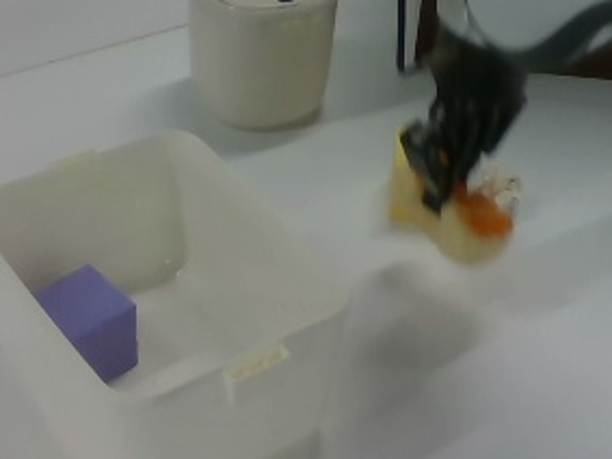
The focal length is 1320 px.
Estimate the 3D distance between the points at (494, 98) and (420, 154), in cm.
6.9
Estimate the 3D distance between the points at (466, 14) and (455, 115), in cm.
9.1
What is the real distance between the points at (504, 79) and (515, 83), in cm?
1.3
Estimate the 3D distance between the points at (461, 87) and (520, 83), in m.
0.044
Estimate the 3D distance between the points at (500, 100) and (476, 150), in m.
0.079
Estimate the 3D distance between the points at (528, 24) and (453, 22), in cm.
16.7
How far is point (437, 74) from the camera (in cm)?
97.9
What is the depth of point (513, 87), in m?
0.973
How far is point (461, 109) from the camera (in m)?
0.987
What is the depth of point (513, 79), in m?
0.967
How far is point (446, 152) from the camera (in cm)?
102.1
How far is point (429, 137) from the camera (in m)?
0.986
